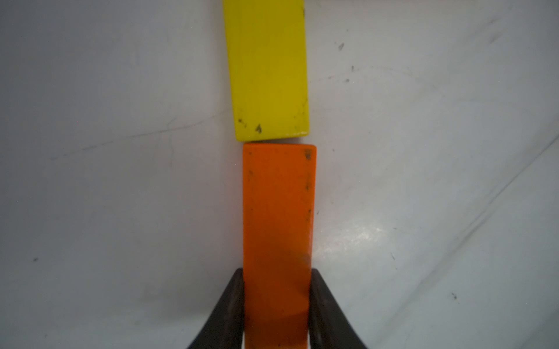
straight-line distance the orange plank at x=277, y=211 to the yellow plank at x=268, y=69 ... 2 inches
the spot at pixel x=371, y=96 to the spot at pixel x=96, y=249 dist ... 5 inches
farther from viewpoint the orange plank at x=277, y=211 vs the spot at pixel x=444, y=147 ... the spot at pixel x=444, y=147
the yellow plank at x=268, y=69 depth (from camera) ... 3 inches
